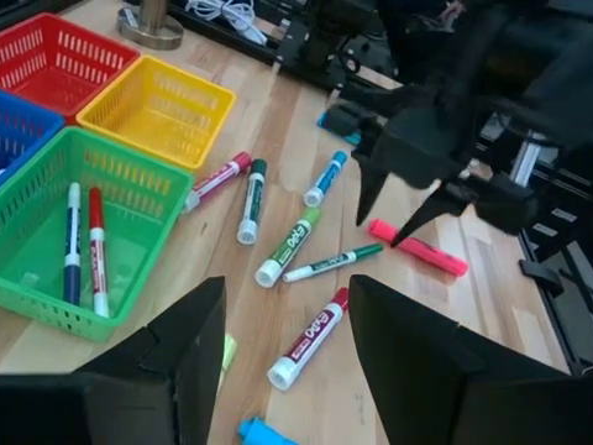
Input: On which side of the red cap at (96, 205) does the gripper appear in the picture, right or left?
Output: Right.
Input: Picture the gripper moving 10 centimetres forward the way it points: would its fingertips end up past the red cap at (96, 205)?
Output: Nope.
